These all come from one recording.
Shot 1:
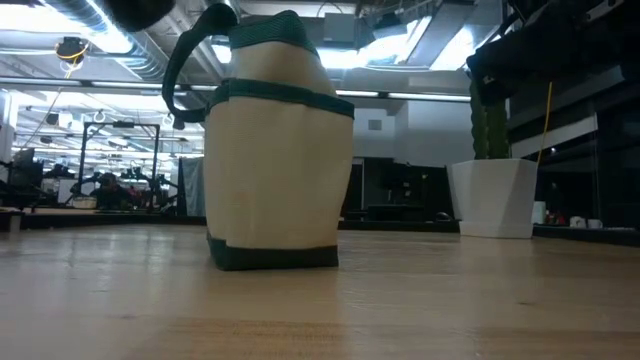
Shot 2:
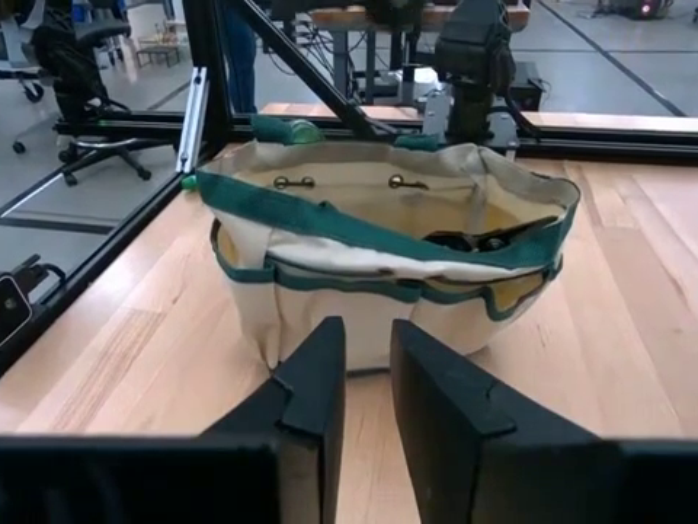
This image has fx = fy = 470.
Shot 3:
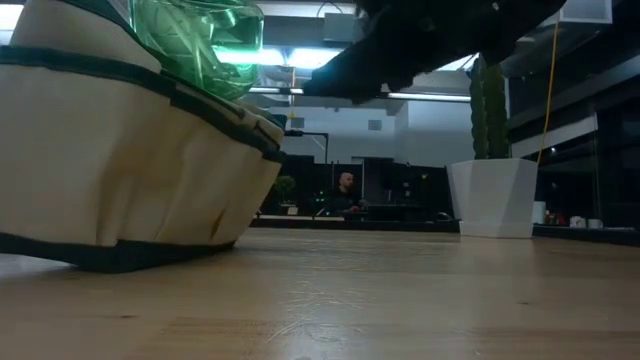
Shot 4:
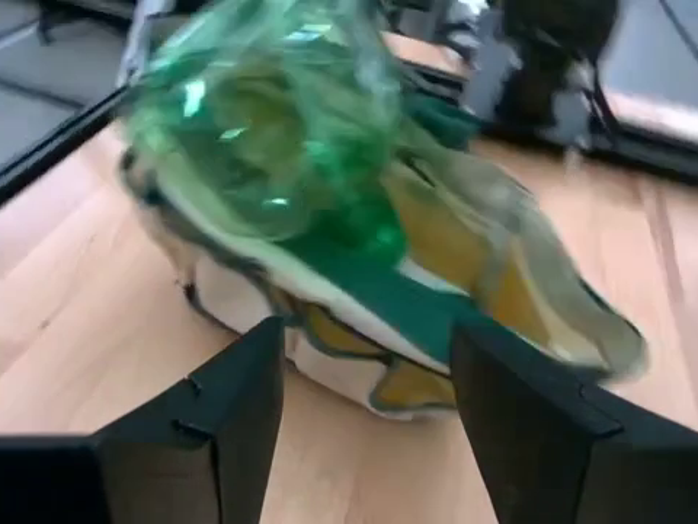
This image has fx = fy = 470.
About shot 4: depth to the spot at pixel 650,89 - 262.6 cm
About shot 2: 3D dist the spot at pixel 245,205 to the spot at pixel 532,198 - 17.0 cm
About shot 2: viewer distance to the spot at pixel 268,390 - 7.0 cm
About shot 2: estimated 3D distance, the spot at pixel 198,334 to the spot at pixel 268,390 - 32.1 cm
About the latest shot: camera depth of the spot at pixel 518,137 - 45.9 cm
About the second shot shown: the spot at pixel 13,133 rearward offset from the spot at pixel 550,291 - 262.4 cm
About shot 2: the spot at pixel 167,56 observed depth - 397.0 cm
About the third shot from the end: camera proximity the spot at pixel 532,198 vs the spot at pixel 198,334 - The spot at pixel 532,198
